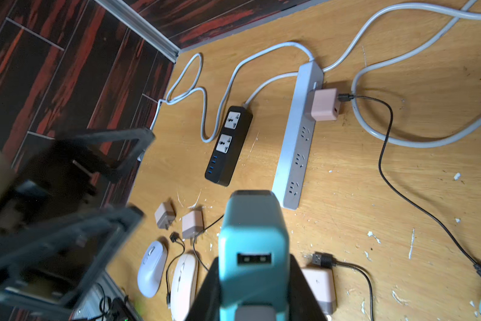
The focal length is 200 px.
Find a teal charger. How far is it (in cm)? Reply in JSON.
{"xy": [254, 256], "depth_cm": 7.4}
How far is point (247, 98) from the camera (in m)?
0.47
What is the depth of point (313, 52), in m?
0.40
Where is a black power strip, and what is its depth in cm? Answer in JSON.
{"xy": [238, 119], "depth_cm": 42.4}
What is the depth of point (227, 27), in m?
0.61
